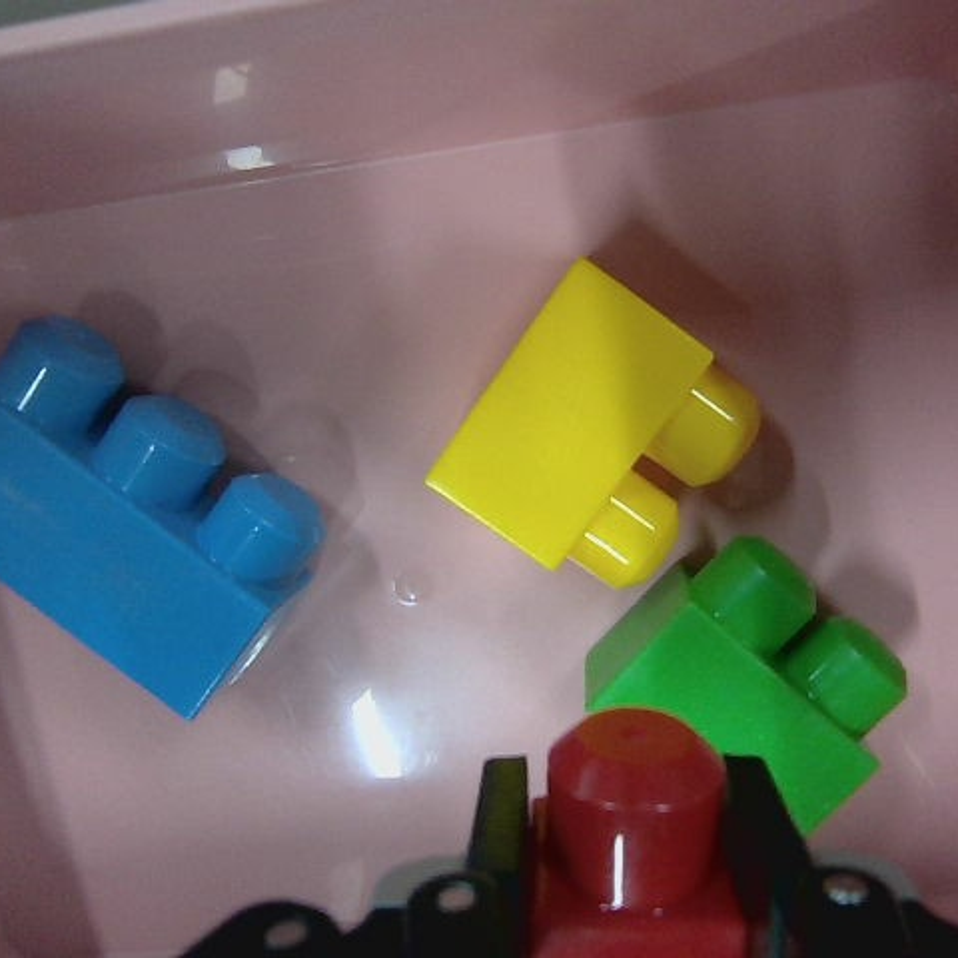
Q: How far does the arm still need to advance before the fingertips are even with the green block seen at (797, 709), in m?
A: 0.059 m
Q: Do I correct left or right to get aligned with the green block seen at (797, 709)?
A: right
